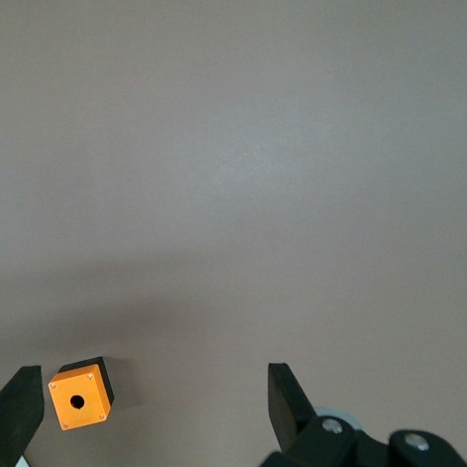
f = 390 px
Operator: Set the gripper width for the orange box seen at (x=80, y=388): how wide is it, in cm?
Robot: 9
Operator: From this vantage point, how far off is the orange box seen at (x=80, y=388), in cm?
Robot: 57
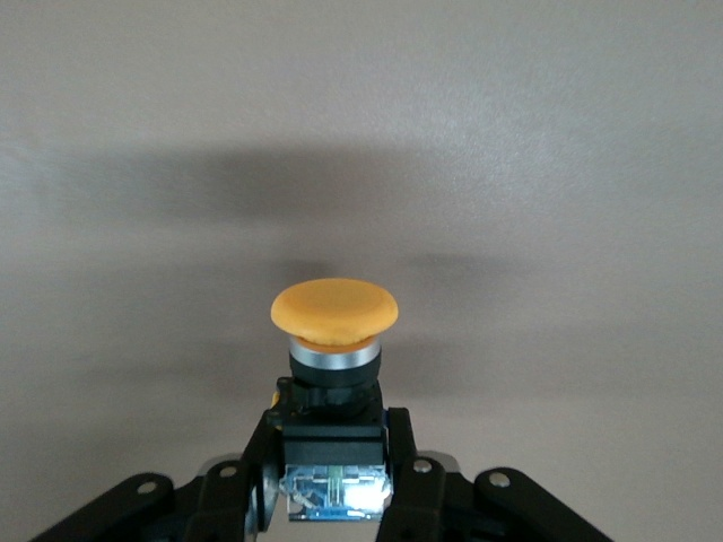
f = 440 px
Operator: Set the gripper width for the smooth orange-yellow mushroom cap seen at (x=322, y=311): how wide is it, in cm?
Robot: 4
Operator: From this vantage point, how far off is the smooth orange-yellow mushroom cap seen at (x=322, y=311), in cm?
Robot: 13
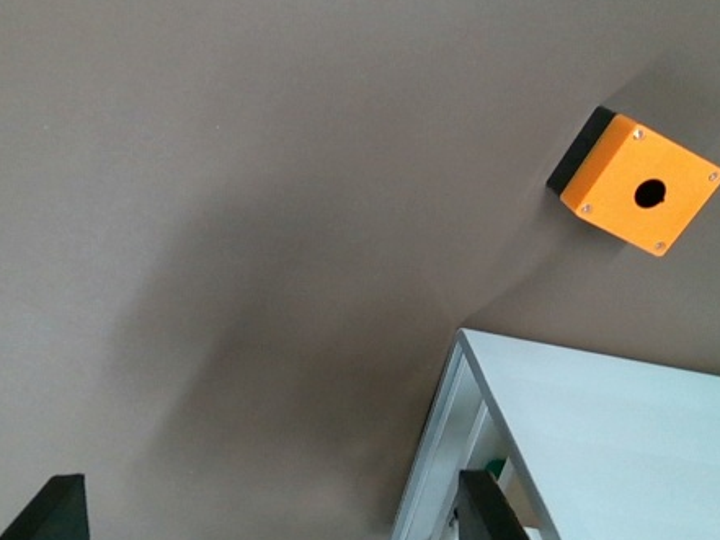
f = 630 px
Operator: From this vantage point, how far off is the orange box seen at (x=624, y=177), in cm?
Robot: 42
